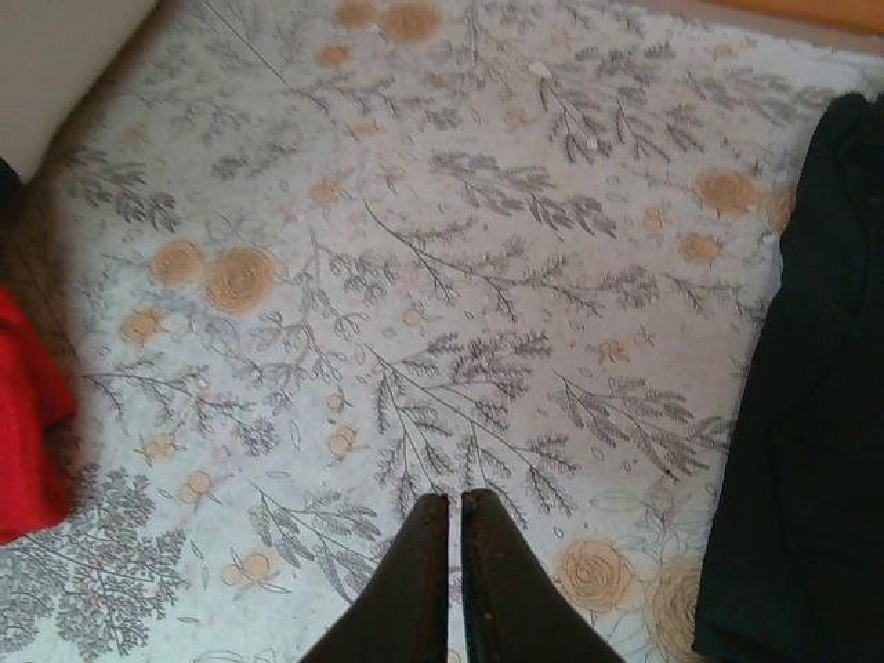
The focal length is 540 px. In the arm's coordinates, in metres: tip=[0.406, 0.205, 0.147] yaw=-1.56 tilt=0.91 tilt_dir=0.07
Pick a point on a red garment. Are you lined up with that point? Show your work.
Red garment: at (35, 394)
Where the gripper would land if lowered straight down: (480, 557)
Offset right in the picture ≈ -0.197 m
Offset up in the picture ≈ 0.069 m
Picture right, in the arm's axes = (cos(yaw), sin(yaw)) = (cos(-1.56), sin(-1.56)) = (0.011, -1.000)
Picture up, in the arm's axes = (-sin(yaw), cos(yaw)) = (1.000, 0.011)
Move = offset right × picture right + offset up × picture up = -0.197 × (0.011, -1.000) + 0.069 × (1.000, 0.011) = (0.067, 0.198) m
New position = tip + move = (0.406, 0.205) + (0.067, 0.198) = (0.473, 0.403) m
Length of the move = √(0.067² + 0.198²) = 0.209 m
Lined up (within 0.02 m)? 0.209 ≥ 0.02, so no
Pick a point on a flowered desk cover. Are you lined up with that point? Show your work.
Flowered desk cover: at (357, 256)
Where the gripper would land if lowered straight down: (480, 557)
Offset right in the picture ≈ -0.058 m
Offset up in the picture ≈ 0.147 m
Picture right, in the arm's axes = (cos(yaw), sin(yaw)) = (cos(-1.56), sin(-1.56)) = (0.011, -1.000)
Picture up, in the arm's axes = (-sin(yaw), cos(yaw)) = (1.000, 0.011)
Move = offset right × picture right + offset up × picture up = -0.058 × (0.011, -1.000) + 0.147 × (1.000, 0.011) = (0.146, 0.060) m
New position = tip + move = (0.406, 0.205) + (0.146, 0.060) = (0.552, 0.265) m
Length of the move = √(0.146² + 0.060²) = 0.158 m
Lined up (within 0.02 m)? 0.158 ≥ 0.02, so no
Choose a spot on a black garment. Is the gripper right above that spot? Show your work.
Black garment: at (793, 567)
Where the gripper would land if lowered straight down: (480, 557)
Offset right in the picture ≈ 0.115 m
Offset up in the picture ≈ -0.006 m
Picture right, in the arm's axes = (cos(yaw), sin(yaw)) = (cos(-1.56), sin(-1.56)) = (0.011, -1.000)
Picture up, in the arm's axes = (-sin(yaw), cos(yaw)) = (1.000, 0.011)
Move = offset right × picture right + offset up × picture up = 0.115 × (0.011, -1.000) + (-0.006) × (1.000, 0.011) = (-0.005, -0.115) m
New position = tip + move = (0.406, 0.205) + (-0.005, -0.115) = (0.401, 0.090) m
Length of the move = √((-0.005)² + (-0.115)²) = 0.115 m
Lined up (within 0.02 m)? 0.115 ≥ 0.02, so no
